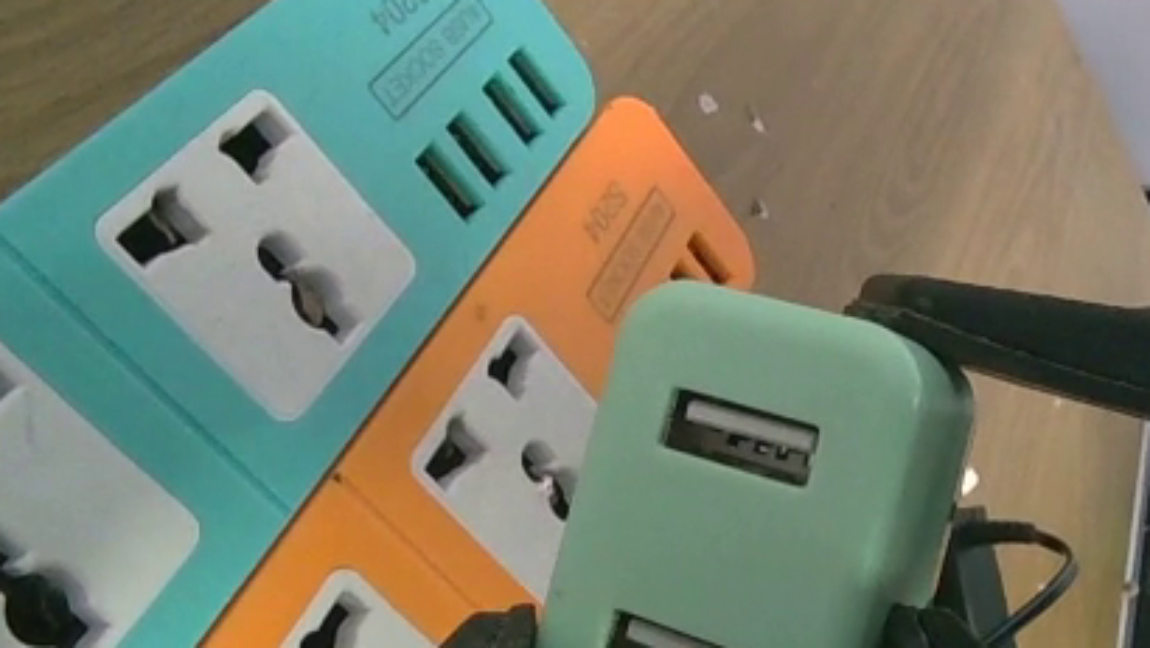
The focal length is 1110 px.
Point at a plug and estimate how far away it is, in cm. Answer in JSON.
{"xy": [775, 455], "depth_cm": 8.7}
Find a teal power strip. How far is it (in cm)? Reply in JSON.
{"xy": [71, 427], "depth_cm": 11.8}
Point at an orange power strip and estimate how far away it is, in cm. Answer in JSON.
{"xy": [626, 217], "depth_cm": 20.1}
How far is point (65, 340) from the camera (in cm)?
11.9
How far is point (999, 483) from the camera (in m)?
0.374
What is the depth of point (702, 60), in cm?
29.5
